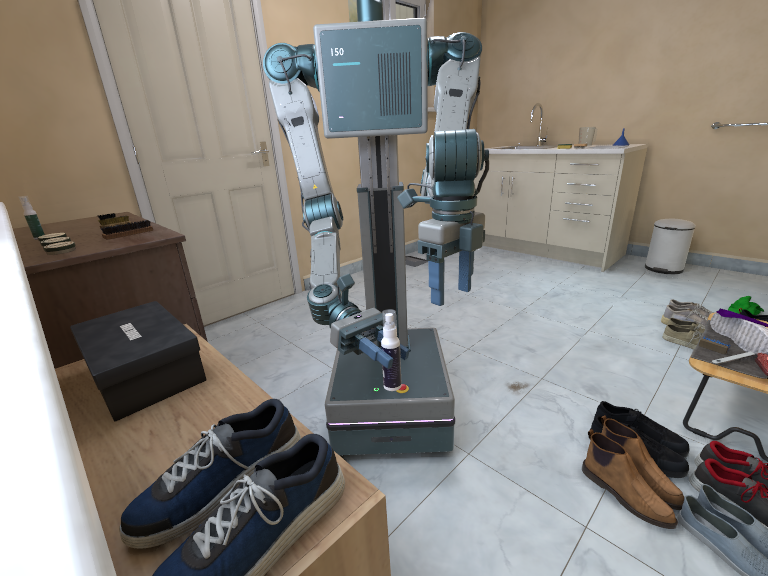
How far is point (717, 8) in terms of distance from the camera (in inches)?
98.42

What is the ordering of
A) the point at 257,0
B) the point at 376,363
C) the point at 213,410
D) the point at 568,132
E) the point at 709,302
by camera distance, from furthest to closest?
the point at 568,132, the point at 709,302, the point at 257,0, the point at 376,363, the point at 213,410

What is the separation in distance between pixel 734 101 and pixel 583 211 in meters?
1.15

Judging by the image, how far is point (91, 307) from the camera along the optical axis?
1161 millimetres

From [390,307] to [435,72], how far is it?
806mm

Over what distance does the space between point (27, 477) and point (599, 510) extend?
140.9cm

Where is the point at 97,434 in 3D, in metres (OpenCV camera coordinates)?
(-0.573, 0.293, 0.751)

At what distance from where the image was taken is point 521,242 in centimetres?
342.5

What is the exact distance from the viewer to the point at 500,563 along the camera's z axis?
1.01 m

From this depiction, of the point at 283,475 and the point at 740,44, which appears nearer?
the point at 283,475

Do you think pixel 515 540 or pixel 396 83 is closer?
pixel 396 83

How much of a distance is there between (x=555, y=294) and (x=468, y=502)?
5.920 feet

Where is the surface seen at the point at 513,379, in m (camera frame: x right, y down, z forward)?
(0.603, 0.426, 1.749)

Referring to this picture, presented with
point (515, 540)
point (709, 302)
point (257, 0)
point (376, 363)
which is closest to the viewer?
point (515, 540)

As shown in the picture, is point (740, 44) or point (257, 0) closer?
point (257, 0)

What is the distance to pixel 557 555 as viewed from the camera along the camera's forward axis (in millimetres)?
1025

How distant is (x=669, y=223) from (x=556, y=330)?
1.45 meters

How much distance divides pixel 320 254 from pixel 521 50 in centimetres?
357.0

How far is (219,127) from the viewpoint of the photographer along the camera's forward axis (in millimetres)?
2203

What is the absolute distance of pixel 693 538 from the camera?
1049 millimetres

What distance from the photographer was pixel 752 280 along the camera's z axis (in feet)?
8.71

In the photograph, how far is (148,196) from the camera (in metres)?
2.03

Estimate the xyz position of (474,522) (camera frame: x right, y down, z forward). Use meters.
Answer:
(0.271, 0.701, 1.123)
